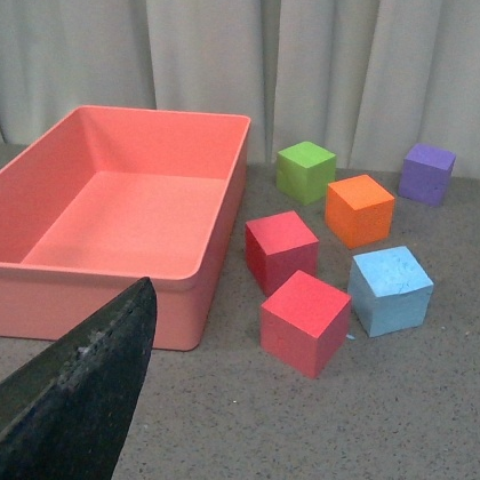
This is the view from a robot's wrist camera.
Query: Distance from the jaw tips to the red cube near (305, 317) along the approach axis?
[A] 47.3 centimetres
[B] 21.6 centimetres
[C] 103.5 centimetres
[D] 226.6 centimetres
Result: B
